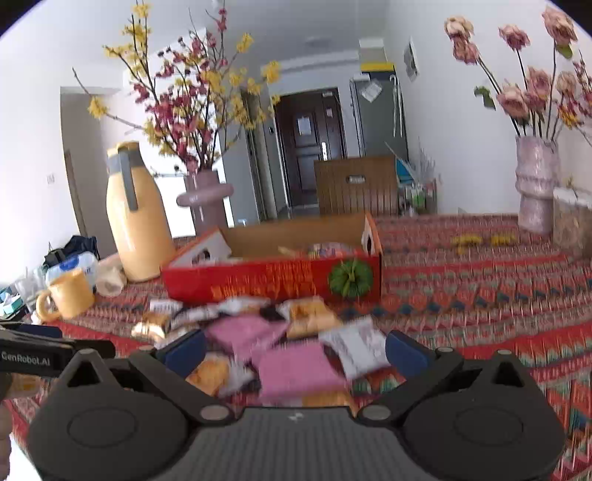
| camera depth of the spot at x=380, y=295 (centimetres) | 34.8 |
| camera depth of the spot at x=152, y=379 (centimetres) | 6.5 |
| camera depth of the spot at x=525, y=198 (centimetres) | 50.0 |
